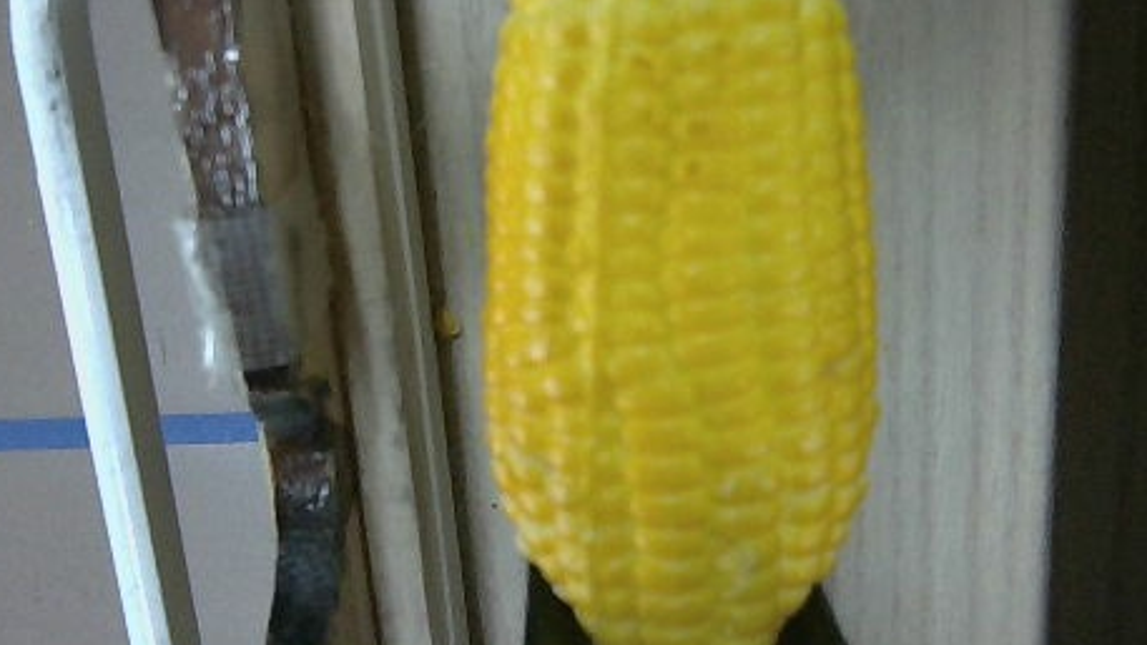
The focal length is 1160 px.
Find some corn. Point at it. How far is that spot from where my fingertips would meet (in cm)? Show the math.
Where the fingertips would meet: pixel (666, 612), depth ≈ 16.0 cm
Corn: pixel (678, 217), depth ≈ 11.5 cm
Forward = object depth - fingertip depth = 11.5 - 16.0 = -4.5 cm
Right of the fingertips ≈ -0.2 cm
Down from the fingertips ≈ -5.5 cm
Distance = √(forward² + right² + down²) = √((-4.5)² + (-0.2)² + (-5.5)²) = 7.1 cm
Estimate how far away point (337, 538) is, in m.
0.168
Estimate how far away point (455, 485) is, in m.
0.198
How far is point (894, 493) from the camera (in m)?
0.208
